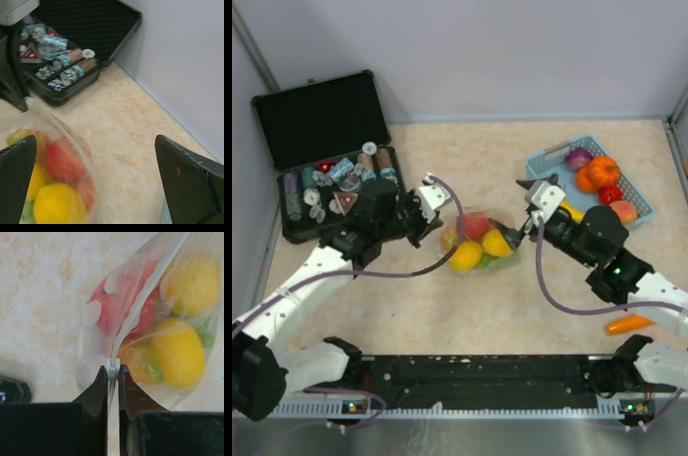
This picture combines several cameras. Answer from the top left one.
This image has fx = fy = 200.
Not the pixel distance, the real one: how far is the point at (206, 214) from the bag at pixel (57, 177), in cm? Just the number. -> 25.4
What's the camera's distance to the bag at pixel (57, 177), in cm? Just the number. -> 29.6
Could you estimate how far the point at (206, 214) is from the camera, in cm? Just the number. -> 7.9
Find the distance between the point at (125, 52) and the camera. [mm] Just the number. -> 754
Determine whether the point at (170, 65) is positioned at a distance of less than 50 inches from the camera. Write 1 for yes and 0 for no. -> 1
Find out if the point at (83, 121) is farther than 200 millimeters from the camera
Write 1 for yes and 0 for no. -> 1
